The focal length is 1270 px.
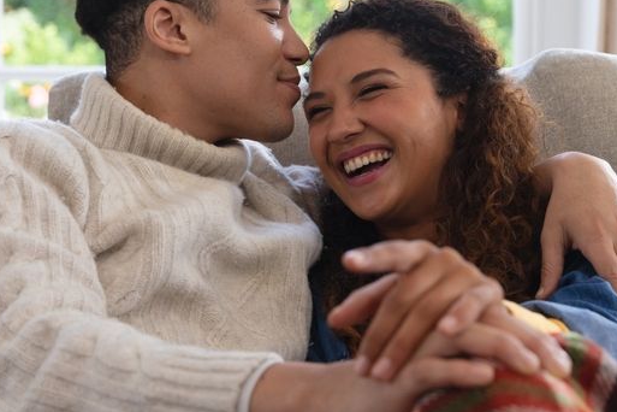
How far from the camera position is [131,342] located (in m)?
1.09

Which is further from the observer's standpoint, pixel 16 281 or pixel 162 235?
pixel 162 235

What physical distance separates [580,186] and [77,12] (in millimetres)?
734

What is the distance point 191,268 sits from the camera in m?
1.46

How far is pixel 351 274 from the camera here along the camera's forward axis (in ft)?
5.34

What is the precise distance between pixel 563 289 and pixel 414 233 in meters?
0.33

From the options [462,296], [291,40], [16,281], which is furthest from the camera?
[291,40]

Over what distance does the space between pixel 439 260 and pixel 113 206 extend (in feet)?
1.79

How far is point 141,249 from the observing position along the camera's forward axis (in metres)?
1.42

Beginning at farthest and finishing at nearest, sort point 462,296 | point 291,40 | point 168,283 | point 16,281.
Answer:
point 291,40, point 168,283, point 16,281, point 462,296

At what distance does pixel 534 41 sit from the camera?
11.2ft

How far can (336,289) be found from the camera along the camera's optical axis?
1.63 metres

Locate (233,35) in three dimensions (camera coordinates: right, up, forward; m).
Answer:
(-0.10, 0.22, 1.67)

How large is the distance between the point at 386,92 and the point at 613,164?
1.17ft

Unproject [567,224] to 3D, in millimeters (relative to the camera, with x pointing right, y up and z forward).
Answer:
(308, -22, 1506)

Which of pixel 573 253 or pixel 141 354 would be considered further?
pixel 573 253

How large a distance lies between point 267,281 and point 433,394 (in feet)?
2.05

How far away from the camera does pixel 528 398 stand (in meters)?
0.90

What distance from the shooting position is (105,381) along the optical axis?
107cm

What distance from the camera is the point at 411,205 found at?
170cm

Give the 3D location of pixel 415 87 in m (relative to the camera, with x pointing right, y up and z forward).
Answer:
(0.14, 0.16, 1.66)

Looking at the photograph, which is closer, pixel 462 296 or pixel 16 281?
pixel 462 296

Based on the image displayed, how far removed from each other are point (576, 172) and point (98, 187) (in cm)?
58
